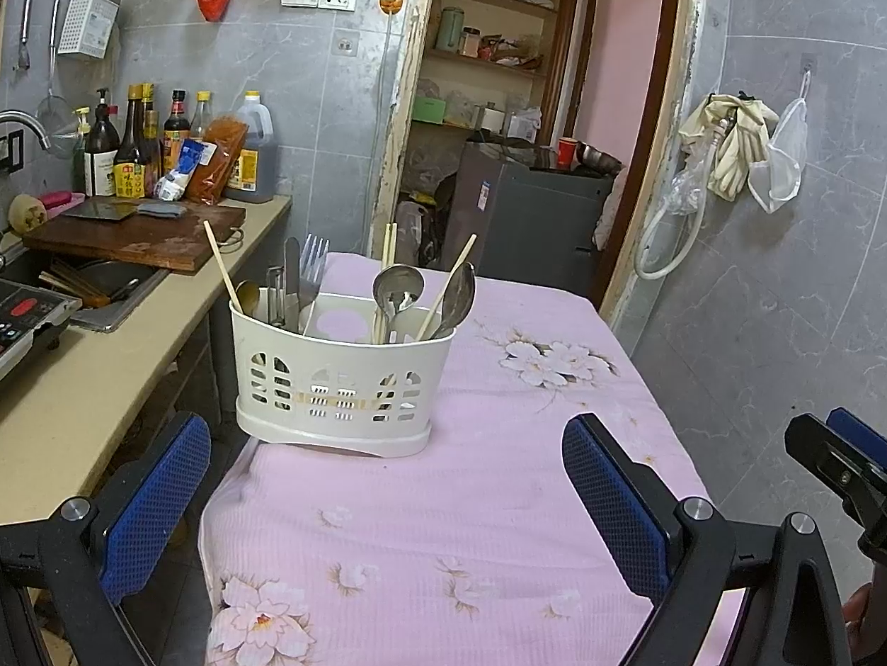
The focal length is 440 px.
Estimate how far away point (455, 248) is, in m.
1.78
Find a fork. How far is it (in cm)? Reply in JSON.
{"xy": [313, 261], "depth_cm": 39.0}
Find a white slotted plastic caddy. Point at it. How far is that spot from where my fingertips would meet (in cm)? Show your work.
Where the fingertips would meet: pixel (385, 406), depth ~ 13.1 cm
White slotted plastic caddy: pixel (308, 389), depth ~ 34.9 cm
Ahead = object depth - fingertip depth = 34.9 - 13.1 = 21.8 cm
Right of the fingertips ~ -6.4 cm
Down from the fingertips ~ 4.4 cm
Distance = sqrt(ahead**2 + right**2 + down**2) = sqrt(21.8**2 + (-6.4)**2 + 4.4**2) = 23.1 cm
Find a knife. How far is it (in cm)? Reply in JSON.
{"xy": [293, 312], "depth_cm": 36.8}
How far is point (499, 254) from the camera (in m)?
1.48
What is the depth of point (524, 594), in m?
0.24
